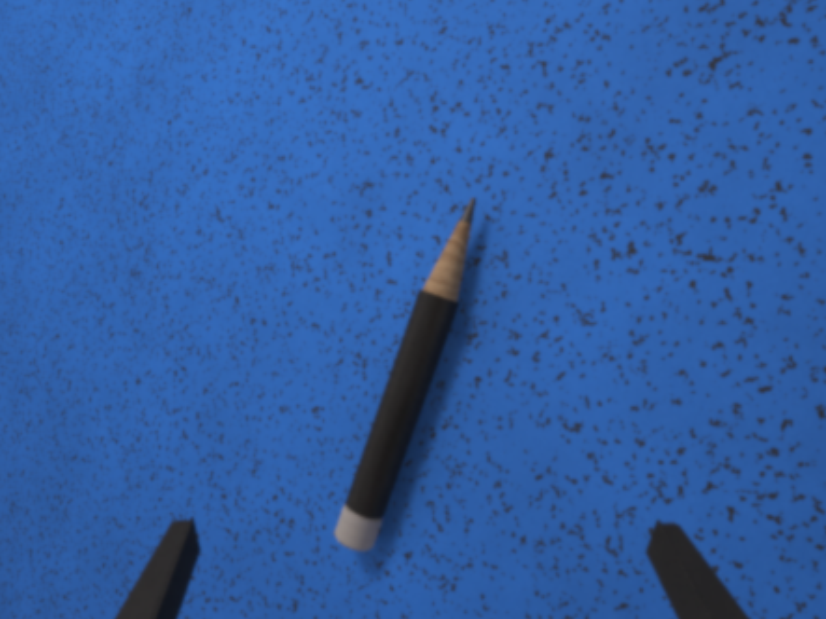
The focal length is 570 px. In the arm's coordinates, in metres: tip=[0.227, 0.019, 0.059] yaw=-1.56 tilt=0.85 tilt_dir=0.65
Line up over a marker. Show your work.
Marker: pixel (405, 394)
Where the gripper would land if it went straight down: (531, 497)
Gap right in the image ~ -0.039 m
Gap up in the image ~ 0.032 m
Image right, in the arm's axes = (cos(yaw), sin(yaw)) = (cos(-1.56), sin(-1.56)) = (0.011, -1.000)
Image up, in the arm's axes = (-sin(yaw), cos(yaw)) = (1.000, 0.011)
Move = gap right * image right + gap up * image up = -0.039 * (0.011, -1.000) + 0.032 * (1.000, 0.011) = (0.032, 0.039) m
Target = tip + move = (0.227, 0.019) + (0.032, 0.039) = (0.259, 0.058) m
Distance to move = sqrt(0.032**2 + 0.039**2) = 0.050 m
Lined up already (within 0.02 m)? 0.050 >= 0.02, so no
